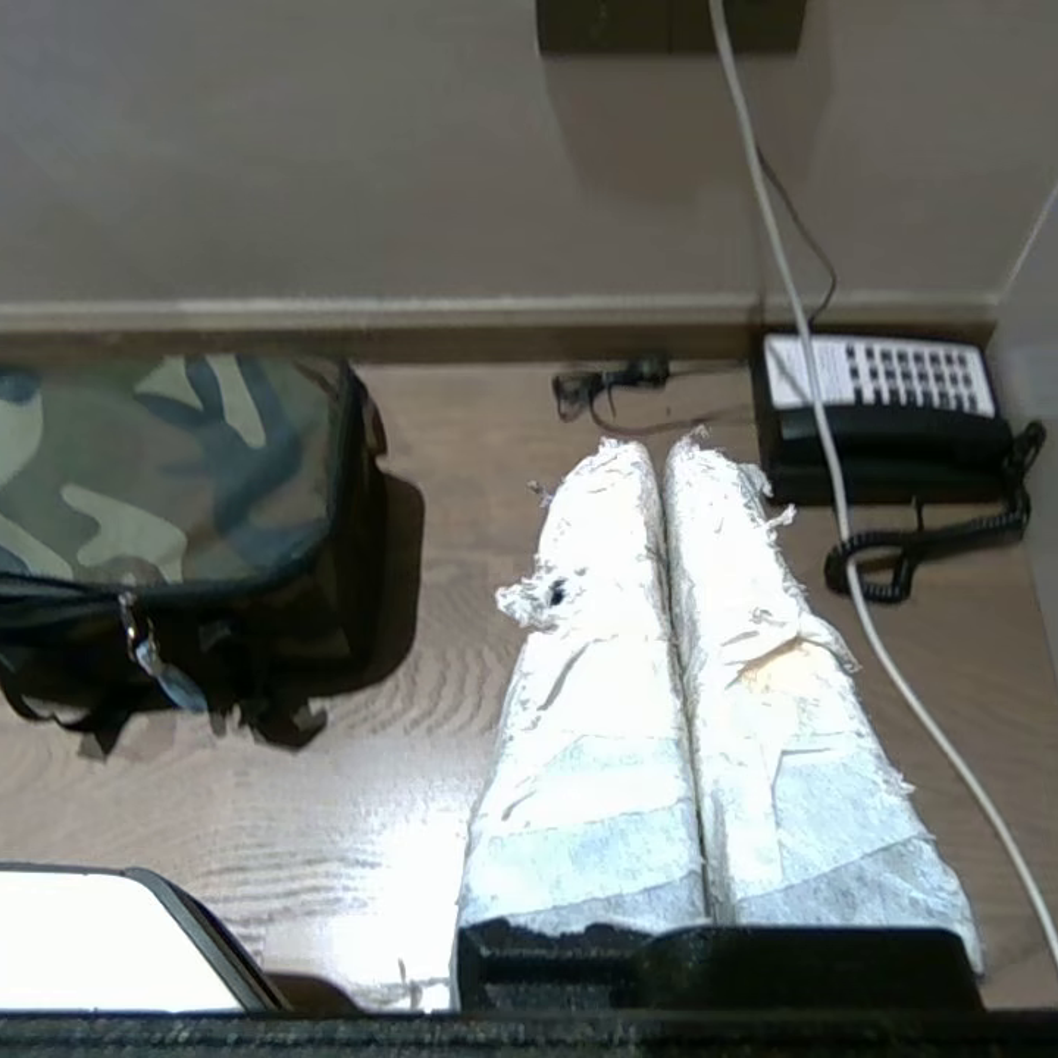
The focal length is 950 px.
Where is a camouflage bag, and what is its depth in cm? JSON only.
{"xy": [124, 531], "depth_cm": 63.1}
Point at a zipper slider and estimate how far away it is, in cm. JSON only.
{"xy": [182, 692], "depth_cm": 68.7}
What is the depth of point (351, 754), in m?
0.732
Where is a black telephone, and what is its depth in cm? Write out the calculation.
Position in the image: (933, 450)
Edges: (764, 467), (1026, 473)
Size in the image = √((1026 - 764)² + (473 - 467)²) = 262 px
True size ≈ 21.9 cm
Depth = focal length × true size / size in the image = 950 × 21.9 / 262 = 79.4 cm
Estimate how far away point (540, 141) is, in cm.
70.4
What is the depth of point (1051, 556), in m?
0.757
